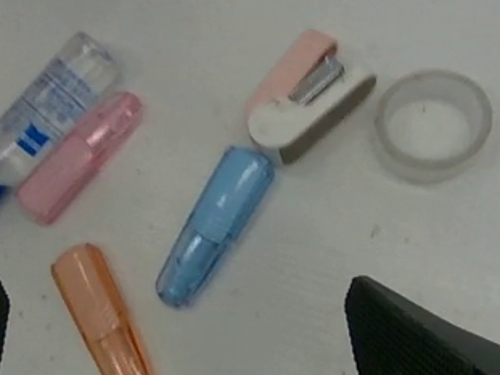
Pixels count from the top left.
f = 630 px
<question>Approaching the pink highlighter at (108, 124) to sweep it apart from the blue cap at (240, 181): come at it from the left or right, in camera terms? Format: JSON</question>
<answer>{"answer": "right"}</answer>
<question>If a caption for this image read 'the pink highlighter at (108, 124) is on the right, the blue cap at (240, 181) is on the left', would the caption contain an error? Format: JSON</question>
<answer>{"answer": "yes"}</answer>
